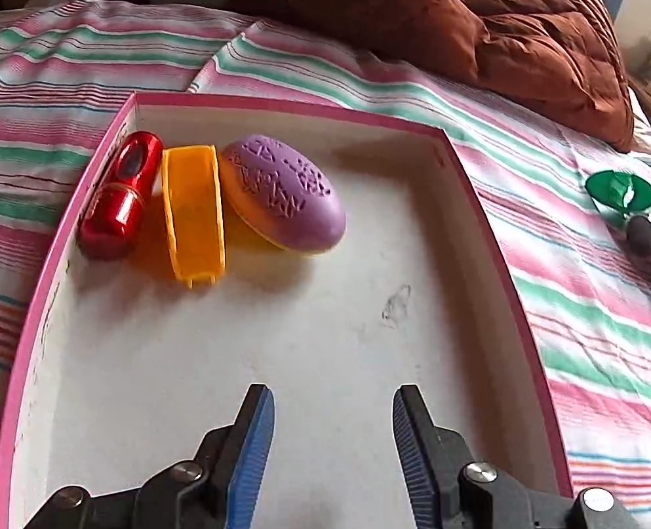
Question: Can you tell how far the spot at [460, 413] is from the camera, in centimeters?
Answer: 15.2 cm

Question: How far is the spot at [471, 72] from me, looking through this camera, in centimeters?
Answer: 35.1 cm

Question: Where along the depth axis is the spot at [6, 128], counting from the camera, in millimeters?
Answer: 205 mm

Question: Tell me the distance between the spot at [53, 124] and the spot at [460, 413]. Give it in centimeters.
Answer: 29.2 cm

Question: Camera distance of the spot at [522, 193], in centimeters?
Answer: 27.1 cm

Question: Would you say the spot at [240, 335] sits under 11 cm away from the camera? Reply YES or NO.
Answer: NO

